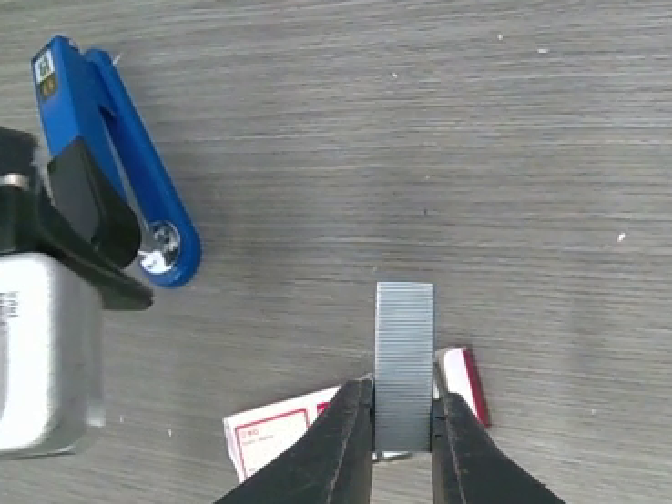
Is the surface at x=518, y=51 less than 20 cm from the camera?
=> no
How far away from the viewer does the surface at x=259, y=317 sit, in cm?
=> 36.5 cm
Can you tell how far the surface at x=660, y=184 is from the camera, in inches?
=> 11.1 in
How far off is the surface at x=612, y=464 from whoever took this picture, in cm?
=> 27.3 cm
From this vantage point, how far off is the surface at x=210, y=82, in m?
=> 0.403 m
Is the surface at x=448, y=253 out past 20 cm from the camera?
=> yes
